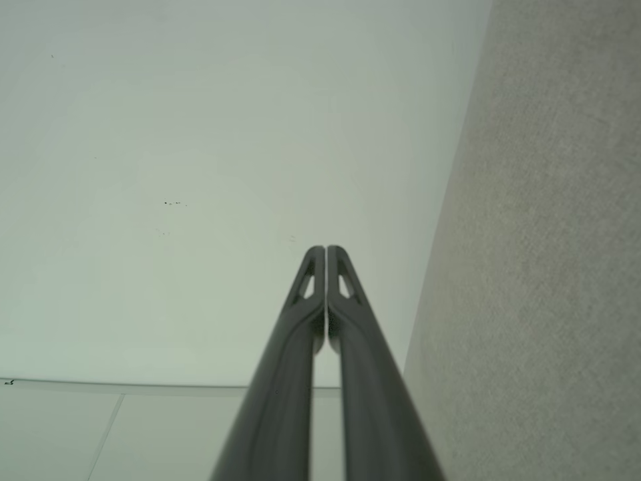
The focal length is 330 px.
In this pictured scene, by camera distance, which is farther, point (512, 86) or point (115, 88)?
point (115, 88)

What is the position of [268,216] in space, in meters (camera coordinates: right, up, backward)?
(-0.108, 0.052, -0.682)

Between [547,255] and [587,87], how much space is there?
9.8 centimetres

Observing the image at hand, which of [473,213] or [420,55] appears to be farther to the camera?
[420,55]

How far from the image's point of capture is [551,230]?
0.198 m

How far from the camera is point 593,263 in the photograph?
0.167 metres

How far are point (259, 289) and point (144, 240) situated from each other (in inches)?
10.40

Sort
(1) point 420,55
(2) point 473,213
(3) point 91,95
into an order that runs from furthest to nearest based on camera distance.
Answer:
(3) point 91,95
(1) point 420,55
(2) point 473,213

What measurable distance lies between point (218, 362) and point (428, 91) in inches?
31.33

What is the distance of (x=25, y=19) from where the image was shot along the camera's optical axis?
0.490 metres

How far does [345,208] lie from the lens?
26.45 inches

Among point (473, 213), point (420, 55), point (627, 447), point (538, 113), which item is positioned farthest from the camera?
point (420, 55)

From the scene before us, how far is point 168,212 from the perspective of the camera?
661 millimetres

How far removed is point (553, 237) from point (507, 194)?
6.0cm

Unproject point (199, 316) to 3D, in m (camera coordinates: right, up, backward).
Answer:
(-0.289, -0.181, -0.784)

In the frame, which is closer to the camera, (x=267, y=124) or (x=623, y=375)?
(x=623, y=375)

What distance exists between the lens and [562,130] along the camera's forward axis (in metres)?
0.188

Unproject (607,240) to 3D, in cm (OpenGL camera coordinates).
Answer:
(14.5, 0.0, -15.9)

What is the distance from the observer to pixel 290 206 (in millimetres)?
669

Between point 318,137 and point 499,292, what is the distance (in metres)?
0.430

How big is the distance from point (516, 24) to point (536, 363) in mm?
246

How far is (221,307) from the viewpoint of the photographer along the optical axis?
0.767 meters

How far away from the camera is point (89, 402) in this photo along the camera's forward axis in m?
0.824
